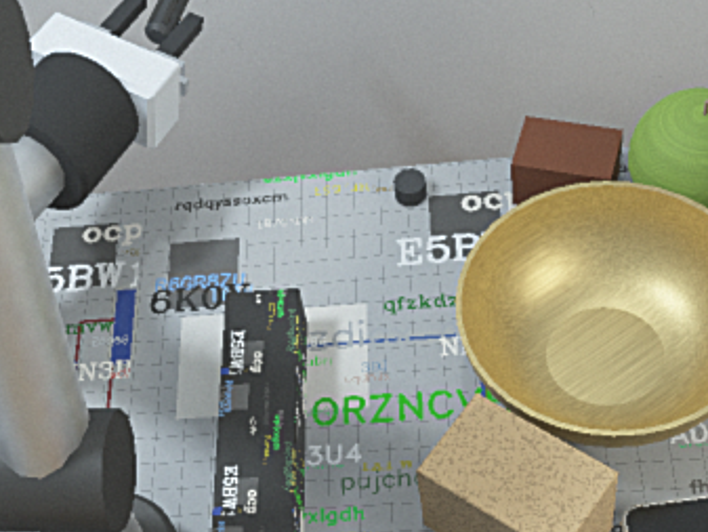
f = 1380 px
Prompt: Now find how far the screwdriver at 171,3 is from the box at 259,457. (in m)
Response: 0.32 m

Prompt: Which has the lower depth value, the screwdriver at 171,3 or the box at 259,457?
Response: The box

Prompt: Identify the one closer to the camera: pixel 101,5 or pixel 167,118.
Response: Pixel 167,118

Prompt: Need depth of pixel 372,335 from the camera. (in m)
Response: 0.84 m

